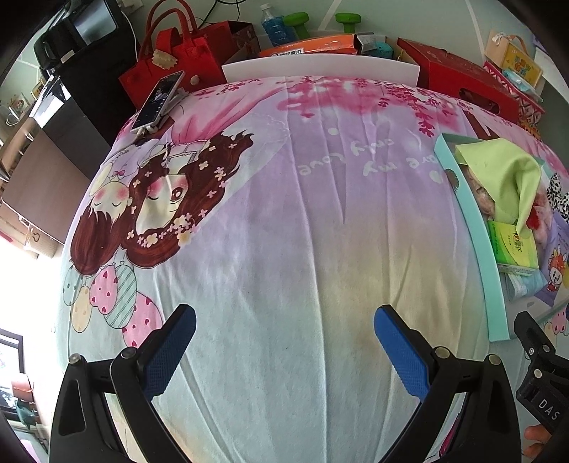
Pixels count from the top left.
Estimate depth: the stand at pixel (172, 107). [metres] about 0.340 metres
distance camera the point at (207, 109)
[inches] about 12.1 inches
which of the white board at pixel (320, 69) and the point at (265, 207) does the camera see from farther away the white board at pixel (320, 69)
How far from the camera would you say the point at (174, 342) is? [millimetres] about 83 millimetres
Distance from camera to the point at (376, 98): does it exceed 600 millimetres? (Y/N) N
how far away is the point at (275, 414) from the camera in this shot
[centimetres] about 13.0 centimetres
